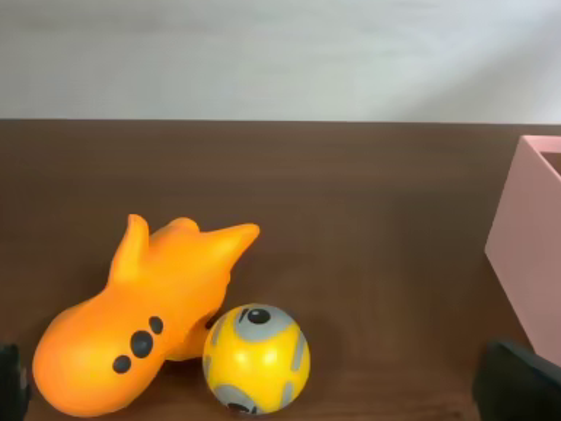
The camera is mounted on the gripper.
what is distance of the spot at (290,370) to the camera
About 9.8 inches.

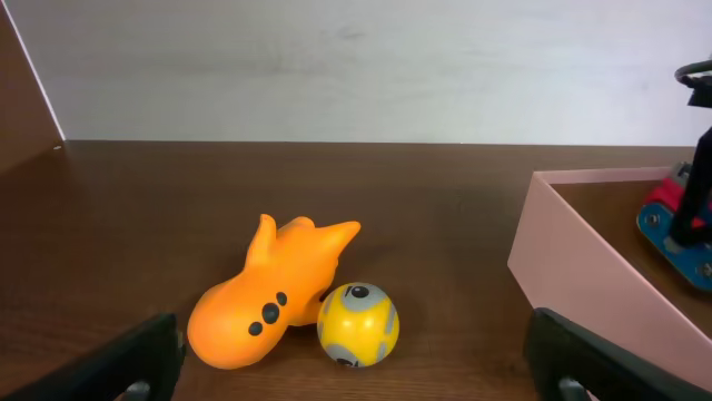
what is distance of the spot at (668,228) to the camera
About 10.9 inches.

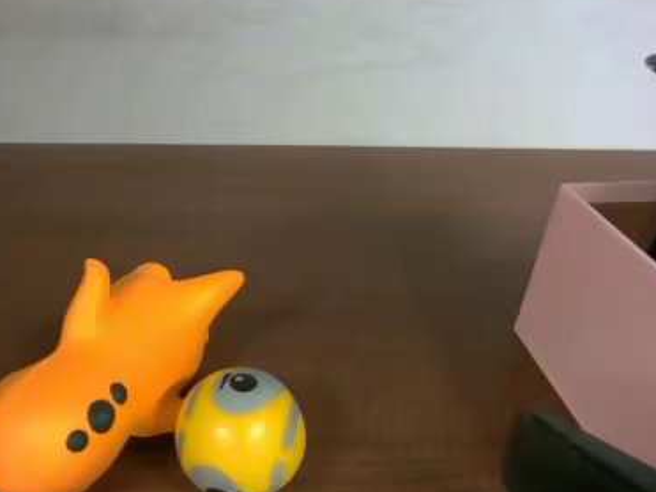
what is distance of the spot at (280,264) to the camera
About 16.8 inches.

